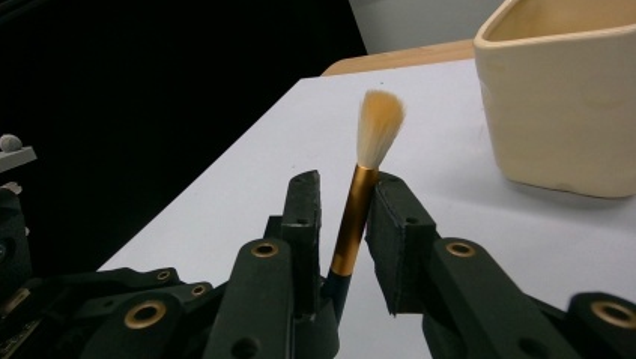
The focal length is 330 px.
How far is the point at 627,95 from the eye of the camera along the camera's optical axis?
0.145 metres

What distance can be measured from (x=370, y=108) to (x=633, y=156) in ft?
0.564

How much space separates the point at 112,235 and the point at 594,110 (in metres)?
1.273

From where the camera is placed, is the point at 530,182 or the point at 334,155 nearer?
the point at 530,182

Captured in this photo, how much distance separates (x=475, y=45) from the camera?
0.178 meters

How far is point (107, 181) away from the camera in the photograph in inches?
42.06

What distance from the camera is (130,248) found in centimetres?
43.3

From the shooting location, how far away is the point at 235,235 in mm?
345

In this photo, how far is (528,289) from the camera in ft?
0.588

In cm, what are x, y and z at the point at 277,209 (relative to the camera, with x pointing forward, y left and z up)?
(34.3, 4.3, -3.1)

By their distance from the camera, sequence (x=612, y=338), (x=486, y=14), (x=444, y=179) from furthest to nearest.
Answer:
1. (x=486, y=14)
2. (x=444, y=179)
3. (x=612, y=338)

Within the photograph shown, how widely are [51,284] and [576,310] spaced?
167 millimetres

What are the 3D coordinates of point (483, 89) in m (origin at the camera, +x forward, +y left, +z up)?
(0.194, -0.098, 0.054)

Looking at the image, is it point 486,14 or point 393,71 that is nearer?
point 393,71

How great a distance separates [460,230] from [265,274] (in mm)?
195

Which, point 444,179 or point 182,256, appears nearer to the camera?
point 444,179

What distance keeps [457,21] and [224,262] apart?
4.798 ft

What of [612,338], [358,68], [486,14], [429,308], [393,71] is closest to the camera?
[612,338]

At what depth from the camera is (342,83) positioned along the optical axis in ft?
1.679

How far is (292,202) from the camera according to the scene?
0.088m

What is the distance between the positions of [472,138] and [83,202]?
1.151m

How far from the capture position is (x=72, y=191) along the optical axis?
3.282 ft

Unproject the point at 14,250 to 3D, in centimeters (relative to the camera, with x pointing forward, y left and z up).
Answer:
(12.0, 11.2, -2.6)
